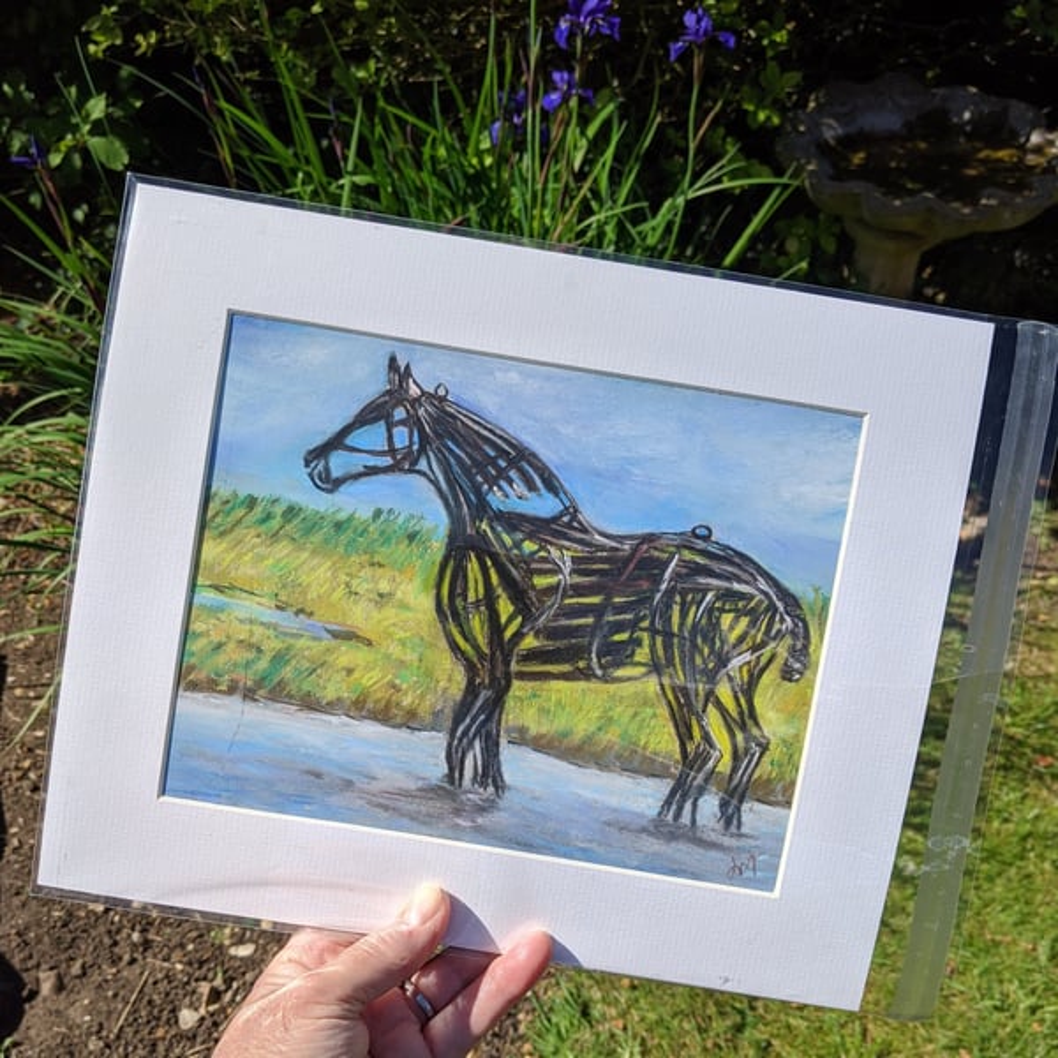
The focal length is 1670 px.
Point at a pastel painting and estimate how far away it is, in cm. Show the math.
Position in the image: (508, 600)
Edge pixels: (201, 552), (820, 648)
Apparent span = √((820 − 201)² + (648 − 552)²) = 626 px
Real span ≈ 18.4 cm
Distance = focal length × real span / apparent span = 1670 × 18.4 / 626 = 49.1 cm
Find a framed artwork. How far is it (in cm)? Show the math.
Position in the image: (503, 589)
Edge pixels: (80, 533), (933, 653)
Apparent span = √((933 − 80)² + (653 − 533)²) = 861 px
Real span ≈ 25.3 cm
Distance = focal length × real span / apparent span = 1670 × 25.3 / 861 = 49.1 cm
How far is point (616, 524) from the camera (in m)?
0.491
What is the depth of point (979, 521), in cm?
49.3
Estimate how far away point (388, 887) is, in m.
0.493
